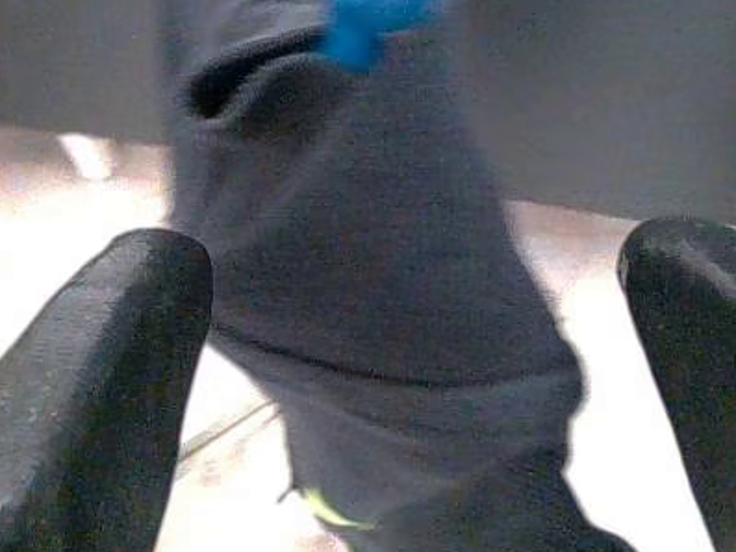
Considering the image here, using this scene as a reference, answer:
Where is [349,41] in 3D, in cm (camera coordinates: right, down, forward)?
(-0.2, -2.8, 8.9)

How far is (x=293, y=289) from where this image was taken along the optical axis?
11.8 cm

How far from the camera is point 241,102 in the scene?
10.5 cm

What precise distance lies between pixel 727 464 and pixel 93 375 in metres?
0.06

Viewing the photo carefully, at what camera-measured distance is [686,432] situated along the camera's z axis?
0.292 feet

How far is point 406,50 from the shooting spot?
94 mm

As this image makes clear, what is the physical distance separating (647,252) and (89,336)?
6.8 cm

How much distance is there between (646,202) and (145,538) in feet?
2.23

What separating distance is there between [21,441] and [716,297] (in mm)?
69

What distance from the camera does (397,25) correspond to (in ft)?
0.28

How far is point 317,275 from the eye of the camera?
0.380 feet

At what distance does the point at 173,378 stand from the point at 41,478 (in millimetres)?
27

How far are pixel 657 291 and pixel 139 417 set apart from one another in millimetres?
64

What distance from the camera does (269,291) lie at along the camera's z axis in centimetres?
11.9

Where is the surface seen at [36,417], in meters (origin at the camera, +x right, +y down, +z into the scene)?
(-0.027, 0.011, 0.061)

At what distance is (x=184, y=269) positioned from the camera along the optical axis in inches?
3.57

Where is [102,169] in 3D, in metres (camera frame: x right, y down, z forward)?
(-0.370, -0.149, 1.044)

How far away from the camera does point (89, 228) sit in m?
1.01
